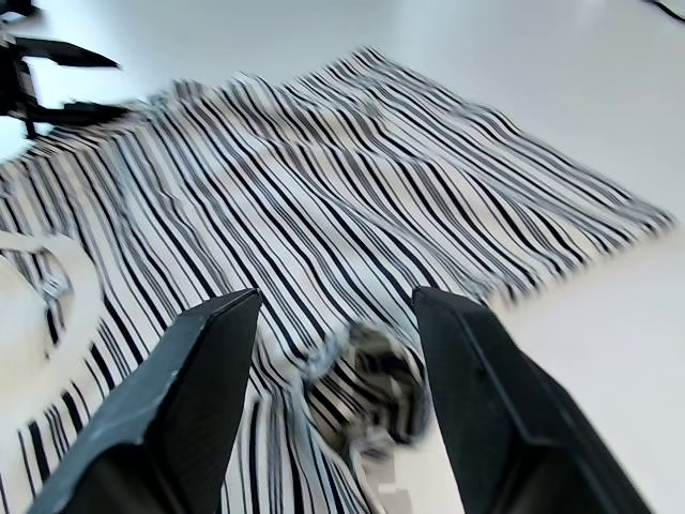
point [43, 40] camera depth:
290 mm.
point [92, 388] to point [209, 352] dist:
158 mm.
point [88, 186] z distance from camera:
263 mm.
measured distance point [430, 207] to point [160, 232]:
192 mm.
